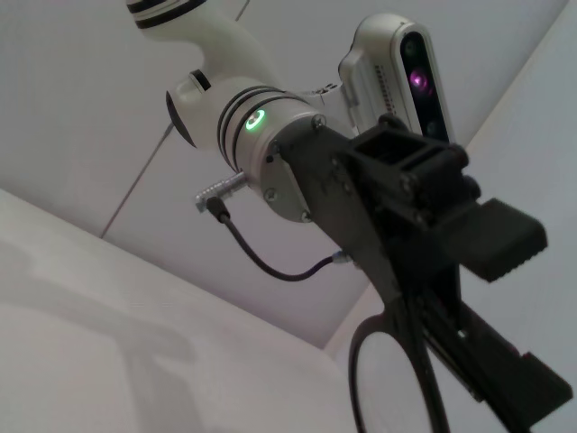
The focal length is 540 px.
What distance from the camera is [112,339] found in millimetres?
527

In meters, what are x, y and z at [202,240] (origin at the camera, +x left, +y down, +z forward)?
(0.132, 0.032, 0.781)

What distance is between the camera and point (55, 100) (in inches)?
26.51

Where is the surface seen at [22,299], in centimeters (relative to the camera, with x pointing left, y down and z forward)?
(24.3, 7.3, 49.1)

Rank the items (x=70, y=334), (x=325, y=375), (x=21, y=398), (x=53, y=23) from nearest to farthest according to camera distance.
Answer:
(x=21, y=398), (x=70, y=334), (x=53, y=23), (x=325, y=375)

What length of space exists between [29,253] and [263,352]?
0.324m

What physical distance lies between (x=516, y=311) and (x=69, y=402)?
523 mm

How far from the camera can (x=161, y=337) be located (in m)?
0.595

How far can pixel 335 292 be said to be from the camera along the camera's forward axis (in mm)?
873

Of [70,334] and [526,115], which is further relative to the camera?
[526,115]

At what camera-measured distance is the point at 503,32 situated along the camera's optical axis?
783mm

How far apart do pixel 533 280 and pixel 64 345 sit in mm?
541

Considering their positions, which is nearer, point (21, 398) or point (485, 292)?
point (21, 398)

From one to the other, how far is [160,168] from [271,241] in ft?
0.639

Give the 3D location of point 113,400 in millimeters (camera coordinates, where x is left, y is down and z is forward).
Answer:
(146, 146, 444)

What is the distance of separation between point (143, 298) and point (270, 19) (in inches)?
15.16

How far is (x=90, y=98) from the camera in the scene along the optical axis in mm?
683

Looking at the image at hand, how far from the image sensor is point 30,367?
0.415 metres

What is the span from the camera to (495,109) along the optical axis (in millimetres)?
816

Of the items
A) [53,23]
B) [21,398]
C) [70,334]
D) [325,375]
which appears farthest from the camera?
[325,375]

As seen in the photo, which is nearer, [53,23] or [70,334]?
[70,334]

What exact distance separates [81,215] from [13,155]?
10.8 cm

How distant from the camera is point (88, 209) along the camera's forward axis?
0.725 m
